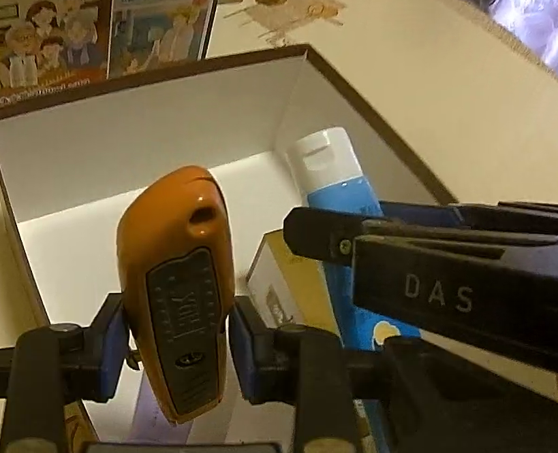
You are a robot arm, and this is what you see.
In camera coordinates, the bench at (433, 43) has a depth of 70.8cm.
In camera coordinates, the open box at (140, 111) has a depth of 32.9cm.
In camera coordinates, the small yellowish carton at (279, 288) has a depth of 32.1cm.
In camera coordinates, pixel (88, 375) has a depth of 9.9cm.
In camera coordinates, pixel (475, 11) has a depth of 85.6cm.
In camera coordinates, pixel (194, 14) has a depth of 43.8cm.
